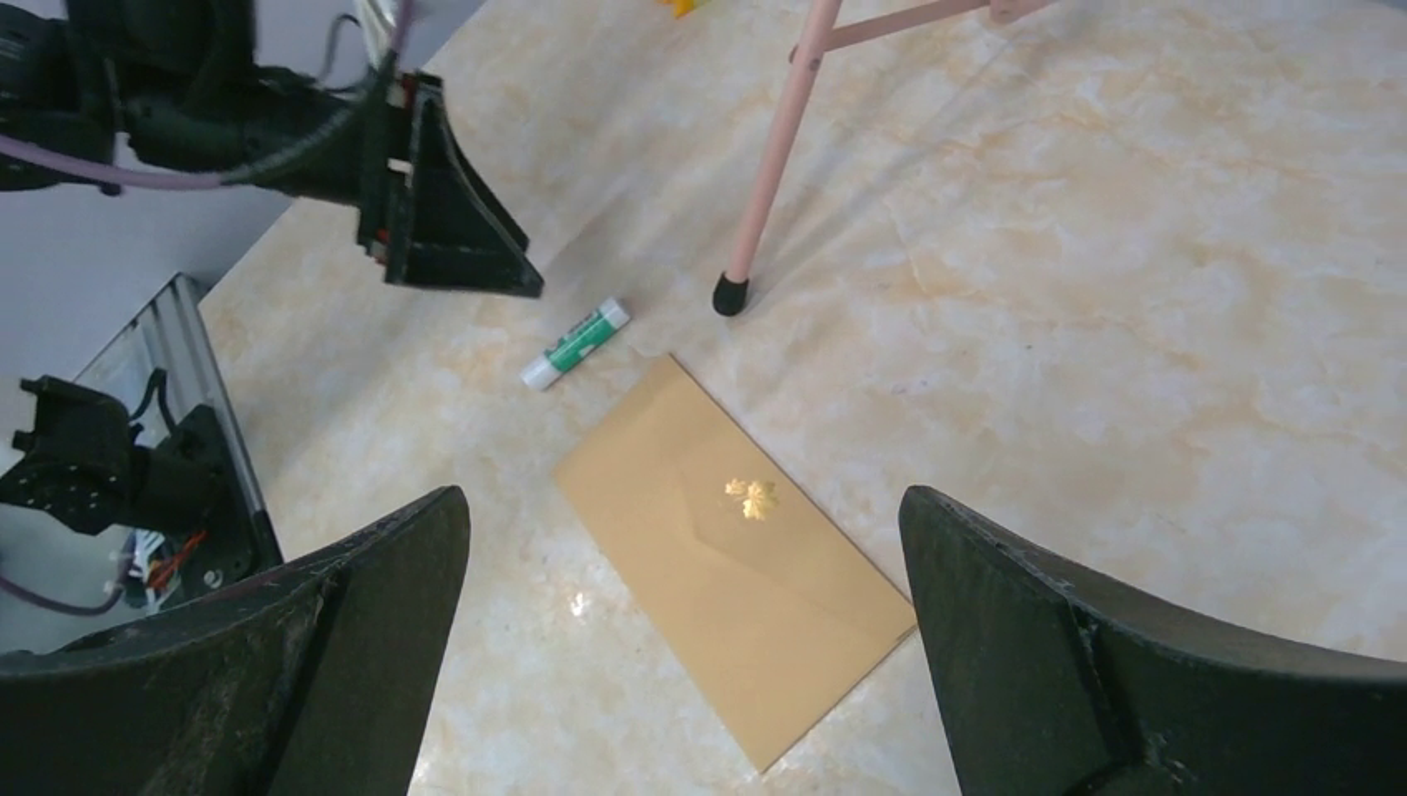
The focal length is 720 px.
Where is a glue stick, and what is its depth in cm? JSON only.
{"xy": [598, 327], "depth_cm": 47.1}
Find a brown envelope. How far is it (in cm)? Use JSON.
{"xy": [778, 614], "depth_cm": 36.9}
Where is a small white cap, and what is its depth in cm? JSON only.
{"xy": [540, 373], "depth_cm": 48.1}
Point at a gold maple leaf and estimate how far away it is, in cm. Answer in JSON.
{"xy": [754, 493], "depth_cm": 39.8}
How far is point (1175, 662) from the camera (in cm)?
6.5
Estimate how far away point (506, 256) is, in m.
0.399
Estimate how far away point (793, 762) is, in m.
0.342
